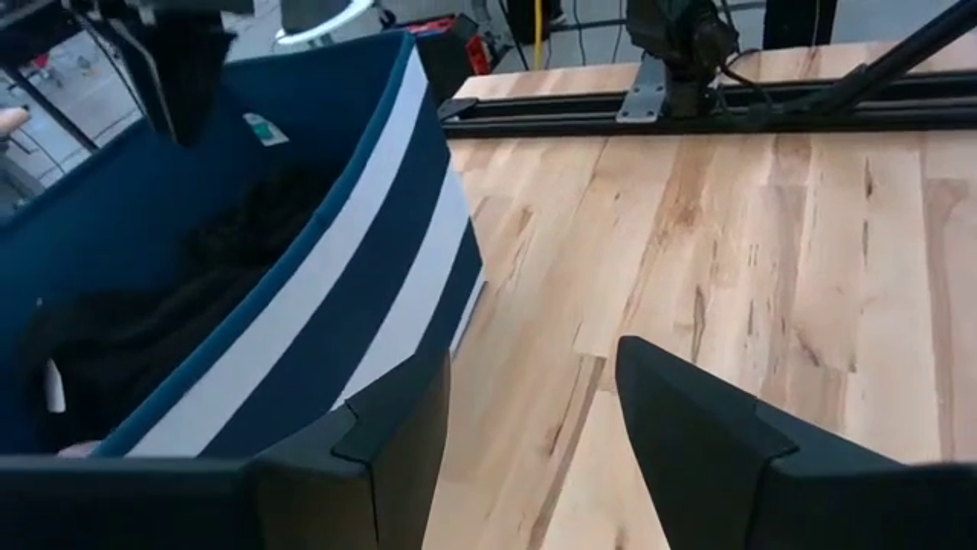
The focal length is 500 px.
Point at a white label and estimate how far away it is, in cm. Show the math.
Position in the image: (266, 130)
Edge pixels: (247, 113), (276, 142)
Apparent size = √((276 − 247)² + (142 − 113)²) = 41 px
Real size ≈ 3.8 cm
Distance from the camera = focal length × real size ÷ apparent size = 500 × 3.8 ÷ 41 = 46.3 cm
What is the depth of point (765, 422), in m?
0.07
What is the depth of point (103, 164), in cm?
40.4
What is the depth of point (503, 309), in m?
0.51
